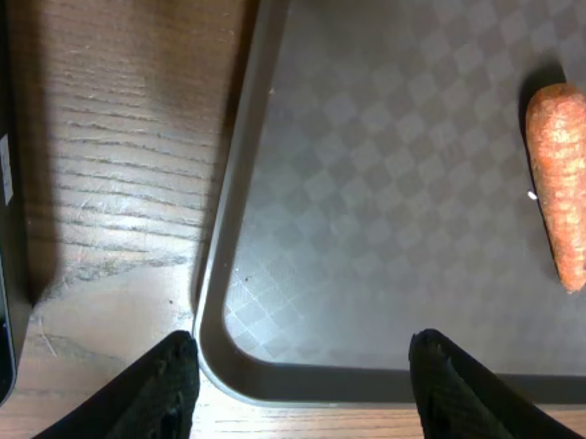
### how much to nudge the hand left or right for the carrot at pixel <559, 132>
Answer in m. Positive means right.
+0.116

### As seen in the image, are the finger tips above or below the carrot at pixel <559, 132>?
below

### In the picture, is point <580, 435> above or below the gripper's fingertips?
below

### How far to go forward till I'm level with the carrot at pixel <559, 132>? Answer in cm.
11.4

